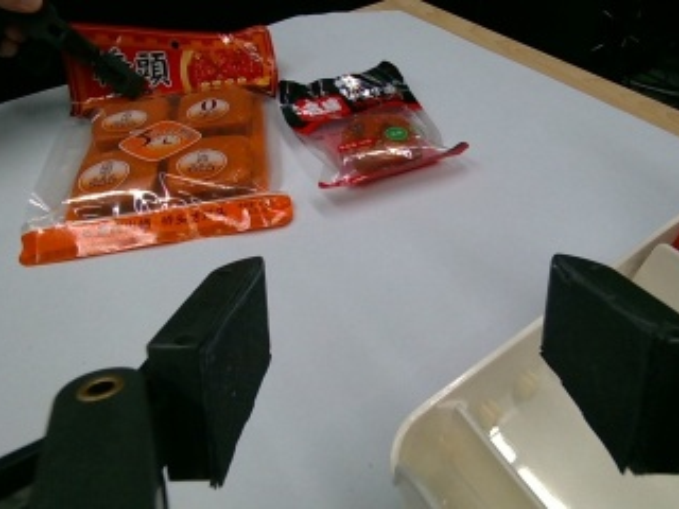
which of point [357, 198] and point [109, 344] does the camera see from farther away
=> I'd go with point [357, 198].
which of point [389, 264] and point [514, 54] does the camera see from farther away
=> I'd go with point [514, 54].
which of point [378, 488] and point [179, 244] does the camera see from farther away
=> I'd go with point [179, 244].
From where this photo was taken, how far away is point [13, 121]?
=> Its depth is about 444 mm.
